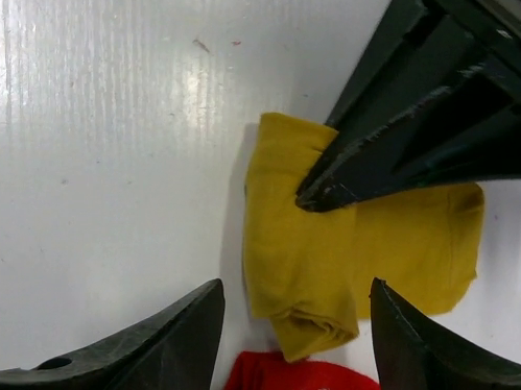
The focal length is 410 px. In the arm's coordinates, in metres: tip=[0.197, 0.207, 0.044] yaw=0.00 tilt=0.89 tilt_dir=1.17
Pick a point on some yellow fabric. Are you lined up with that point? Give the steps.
Yellow fabric: at (312, 263)
Where the gripper would land if lowered vertically: (286, 286)
Gap right in the image: about 0.012 m
Gap up in the image: about 0.008 m
Image right, in the arm's axes = (cos(yaw), sin(yaw)) = (cos(0.00), sin(0.00)) = (1.000, 0.000)
Image up, in the arm's axes = (-sin(yaw), cos(yaw)) = (0.000, 1.000)
Move = gap right * image right + gap up * image up = 0.012 * (1.000, 0.000) + 0.008 * (0.000, 1.000) = (0.012, 0.008) m
Goal = tip + move = (0.197, 0.207) + (0.012, 0.008) = (0.209, 0.215) m
Distance to move = sqrt(0.012^2 + 0.008^2) = 0.014 m
Lined up (within 0.02 m)? 0.014 < 0.02, so yes
